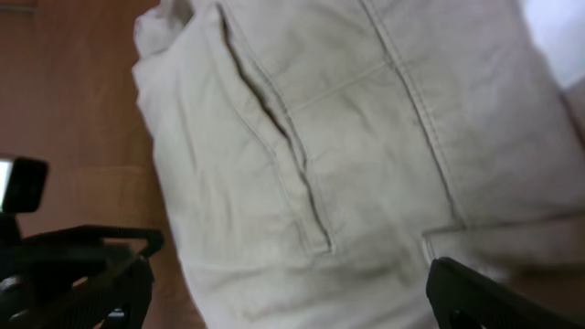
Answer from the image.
**Question:** In this image, which is closer: the surface at (55, 60) or the surface at (526, 184)?
**Answer:** the surface at (526, 184)

**Question:** How distant is the surface at (578, 130) from the surface at (350, 229)?
**Answer:** 4.2 inches

**Question:** For this image, determine the depth of the surface at (379, 80).
**Answer:** 5.7 inches

**Question:** How far does the camera sit from the surface at (512, 51)?
**Answer:** 4.3 inches

**Question:** Along the viewing direction, how far away is the surface at (350, 229)?
**Answer:** 6.8 inches

**Question:** How far is the surface at (436, 214) to the surface at (55, 60)?
**Answer:** 31.2 inches

